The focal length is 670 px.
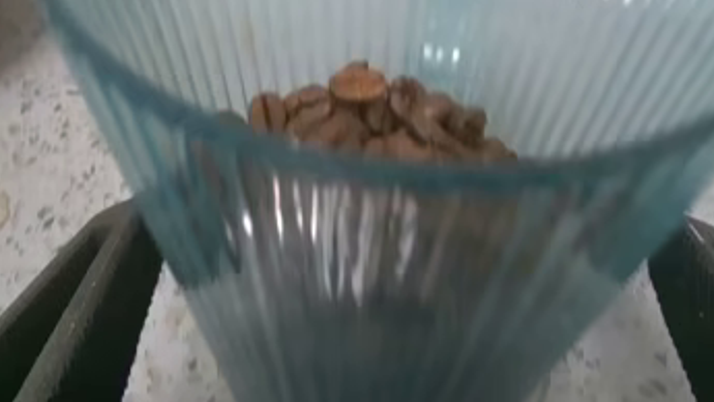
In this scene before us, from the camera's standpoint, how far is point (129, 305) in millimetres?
106

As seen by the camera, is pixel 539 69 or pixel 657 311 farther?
pixel 657 311

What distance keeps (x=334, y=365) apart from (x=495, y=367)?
2.2cm

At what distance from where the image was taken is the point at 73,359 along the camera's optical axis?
84mm

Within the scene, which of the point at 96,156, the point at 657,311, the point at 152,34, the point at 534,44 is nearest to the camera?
the point at 152,34

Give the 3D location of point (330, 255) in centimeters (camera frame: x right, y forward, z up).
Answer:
(-0.3, 6.5, -0.5)

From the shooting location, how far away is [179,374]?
0.15 m

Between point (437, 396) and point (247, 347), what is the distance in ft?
0.09

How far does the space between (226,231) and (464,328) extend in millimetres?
29

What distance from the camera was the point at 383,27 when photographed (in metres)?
0.15

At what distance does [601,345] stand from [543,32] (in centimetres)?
7.7

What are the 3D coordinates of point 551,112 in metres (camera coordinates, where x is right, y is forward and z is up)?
(0.039, 0.136, 0.017)

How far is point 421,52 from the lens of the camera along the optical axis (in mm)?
154

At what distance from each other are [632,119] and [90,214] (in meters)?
0.14

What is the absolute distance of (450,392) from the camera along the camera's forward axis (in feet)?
0.31

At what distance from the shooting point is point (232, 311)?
0.09 m

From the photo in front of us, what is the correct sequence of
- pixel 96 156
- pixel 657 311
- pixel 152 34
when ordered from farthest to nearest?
pixel 96 156 → pixel 657 311 → pixel 152 34

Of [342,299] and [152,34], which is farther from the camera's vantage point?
[152,34]

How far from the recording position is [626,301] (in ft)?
0.56

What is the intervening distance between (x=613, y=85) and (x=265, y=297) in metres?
0.07

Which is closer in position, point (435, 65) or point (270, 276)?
point (270, 276)

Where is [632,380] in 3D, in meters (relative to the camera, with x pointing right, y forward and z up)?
(0.065, 0.156, -0.042)

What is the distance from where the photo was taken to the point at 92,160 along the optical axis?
0.632 ft
